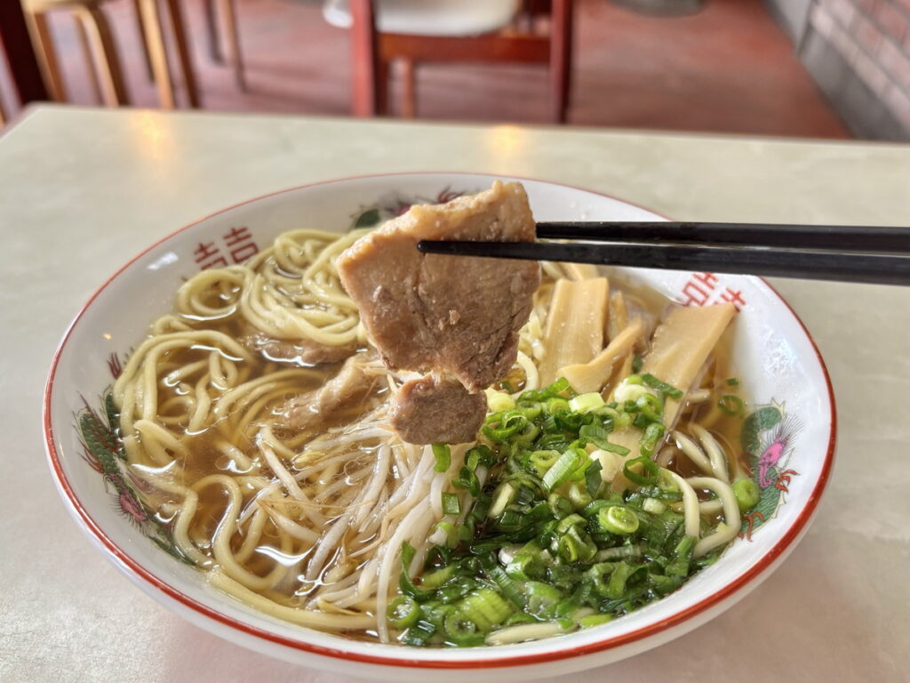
1. Give me the depth of the red rim of bowl.
Options: 13.6 cm | 24.3 cm | 7.7 cm
24.3 cm
2. What distance separates point column 669, row 519 from the camera?
Options: 29.8 cm | 49.6 cm
29.8 cm
3. Any idea how far the red rim of bowl at pixel column 425, row 662 is from point column 306, row 558?
Options: 12.4 cm | 21.6 cm | 7.1 cm
7.1 cm
4. Compute the depth of point column 306, row 558 in camera coordinates.
Options: 149.2 cm | 51.6 cm | 87.7 cm | 30.4 cm
30.4 cm
5. Roughly how far is point column 322, row 501 from point column 604, row 462 in the actual scene?
Options: 17.0 cm | 8.3 cm | 11.9 cm | 5.8 cm
8.3 cm
